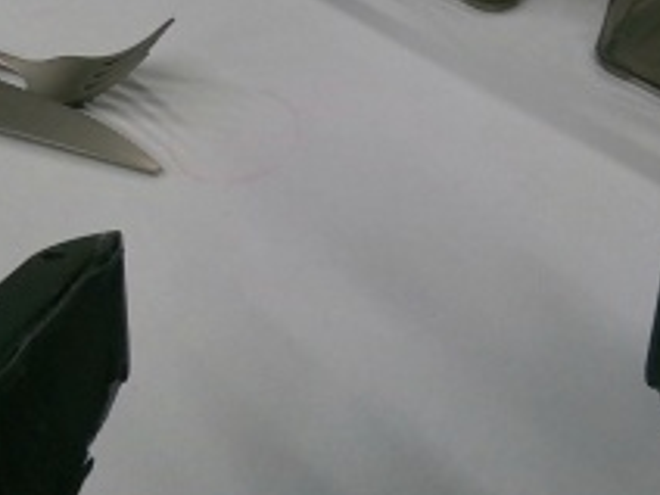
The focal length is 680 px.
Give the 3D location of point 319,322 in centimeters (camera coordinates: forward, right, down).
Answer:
(16.1, -0.3, 1.8)

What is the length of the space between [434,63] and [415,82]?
0.035 feet

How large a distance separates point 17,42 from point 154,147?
0.266ft

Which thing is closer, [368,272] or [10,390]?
[10,390]

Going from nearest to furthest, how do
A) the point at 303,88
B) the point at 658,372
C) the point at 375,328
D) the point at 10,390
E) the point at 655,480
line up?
the point at 10,390 → the point at 658,372 → the point at 655,480 → the point at 375,328 → the point at 303,88

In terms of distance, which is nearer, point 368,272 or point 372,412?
point 372,412

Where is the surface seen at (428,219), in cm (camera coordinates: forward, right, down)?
(17.6, 2.5, -0.7)

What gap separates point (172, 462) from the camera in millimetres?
144

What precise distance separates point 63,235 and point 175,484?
0.253 ft

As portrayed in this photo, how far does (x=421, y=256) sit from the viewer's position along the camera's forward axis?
170mm

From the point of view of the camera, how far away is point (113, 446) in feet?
0.481

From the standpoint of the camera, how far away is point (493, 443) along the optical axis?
0.141 metres

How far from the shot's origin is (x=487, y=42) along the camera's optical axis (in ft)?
0.709

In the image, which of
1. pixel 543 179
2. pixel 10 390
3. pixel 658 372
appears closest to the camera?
pixel 10 390

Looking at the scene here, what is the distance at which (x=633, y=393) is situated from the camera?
0.146 metres

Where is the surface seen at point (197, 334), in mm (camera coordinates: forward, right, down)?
(161, -31, 21)

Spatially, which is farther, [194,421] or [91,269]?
[194,421]

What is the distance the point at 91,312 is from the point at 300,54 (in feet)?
0.510

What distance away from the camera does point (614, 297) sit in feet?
0.523

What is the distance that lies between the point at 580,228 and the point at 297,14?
0.403 feet

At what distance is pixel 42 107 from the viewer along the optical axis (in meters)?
0.206

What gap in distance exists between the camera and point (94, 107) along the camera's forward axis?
0.211 m

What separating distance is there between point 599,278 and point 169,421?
0.105 metres
